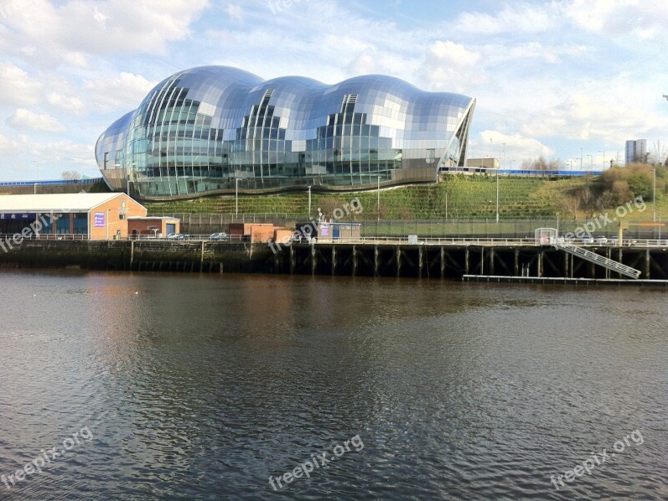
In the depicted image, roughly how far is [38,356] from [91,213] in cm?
5665

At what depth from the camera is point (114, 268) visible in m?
72.3

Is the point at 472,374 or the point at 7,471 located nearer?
the point at 7,471

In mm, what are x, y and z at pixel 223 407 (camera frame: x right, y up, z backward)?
(-3455, -4909, -18935)

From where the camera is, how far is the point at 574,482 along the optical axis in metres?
14.0

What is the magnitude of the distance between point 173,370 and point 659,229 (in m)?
58.3

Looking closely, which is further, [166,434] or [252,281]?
[252,281]

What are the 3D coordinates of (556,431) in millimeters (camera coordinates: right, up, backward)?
(6226, -5069, -16941)

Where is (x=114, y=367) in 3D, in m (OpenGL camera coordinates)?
(-8.67, -4.62, -23.93)

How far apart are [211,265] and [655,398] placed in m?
54.2

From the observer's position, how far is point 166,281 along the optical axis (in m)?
58.4

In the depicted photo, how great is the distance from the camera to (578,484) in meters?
13.9

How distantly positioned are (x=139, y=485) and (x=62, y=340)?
17808 mm

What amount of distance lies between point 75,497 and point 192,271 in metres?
56.5

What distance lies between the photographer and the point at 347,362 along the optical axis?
2477 centimetres

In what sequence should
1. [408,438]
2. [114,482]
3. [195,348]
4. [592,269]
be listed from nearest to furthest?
[114,482] → [408,438] → [195,348] → [592,269]

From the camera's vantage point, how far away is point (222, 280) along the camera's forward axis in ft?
194

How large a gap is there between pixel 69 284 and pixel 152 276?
10.2 m

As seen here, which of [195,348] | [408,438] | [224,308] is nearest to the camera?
[408,438]

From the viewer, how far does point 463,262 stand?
6057cm

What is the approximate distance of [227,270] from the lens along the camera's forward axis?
223ft

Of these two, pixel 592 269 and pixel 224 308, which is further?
pixel 592 269

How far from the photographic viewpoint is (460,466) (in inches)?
581
